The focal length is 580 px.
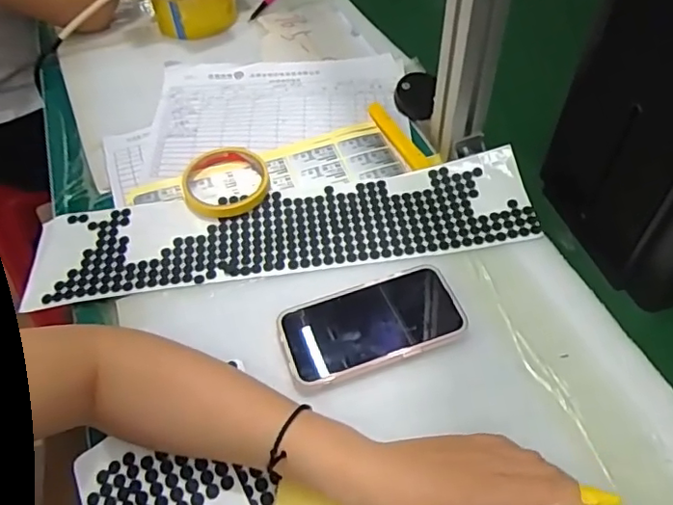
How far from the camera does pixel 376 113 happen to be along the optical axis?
657 millimetres

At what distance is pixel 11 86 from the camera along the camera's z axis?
0.927 meters

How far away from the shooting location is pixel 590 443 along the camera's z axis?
0.416 meters

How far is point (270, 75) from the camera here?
706mm

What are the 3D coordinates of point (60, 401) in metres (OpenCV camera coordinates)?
(-0.200, 0.108, 0.417)

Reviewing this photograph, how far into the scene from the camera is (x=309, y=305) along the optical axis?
0.495 meters

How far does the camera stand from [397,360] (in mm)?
466

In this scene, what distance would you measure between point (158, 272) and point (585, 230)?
405 mm

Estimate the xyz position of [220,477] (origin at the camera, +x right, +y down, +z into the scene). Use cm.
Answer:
(-8.4, 16.3, 41.7)

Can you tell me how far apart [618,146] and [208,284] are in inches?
14.61

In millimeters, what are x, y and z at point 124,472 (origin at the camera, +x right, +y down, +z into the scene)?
(-156, 162, 425)

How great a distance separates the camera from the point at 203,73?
2.321 feet

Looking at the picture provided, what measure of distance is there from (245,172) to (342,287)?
190mm

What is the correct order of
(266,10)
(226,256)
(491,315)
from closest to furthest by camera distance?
(491,315), (226,256), (266,10)

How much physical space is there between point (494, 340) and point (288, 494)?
20.1cm

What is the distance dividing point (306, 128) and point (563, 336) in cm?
35.9

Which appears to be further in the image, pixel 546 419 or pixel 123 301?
pixel 123 301

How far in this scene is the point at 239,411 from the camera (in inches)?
15.93

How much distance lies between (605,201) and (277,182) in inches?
12.33

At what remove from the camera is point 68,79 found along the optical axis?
73.8 centimetres

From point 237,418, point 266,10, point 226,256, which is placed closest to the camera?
point 237,418

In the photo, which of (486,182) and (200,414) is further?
(486,182)

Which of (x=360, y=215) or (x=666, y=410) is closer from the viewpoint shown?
(x=666, y=410)
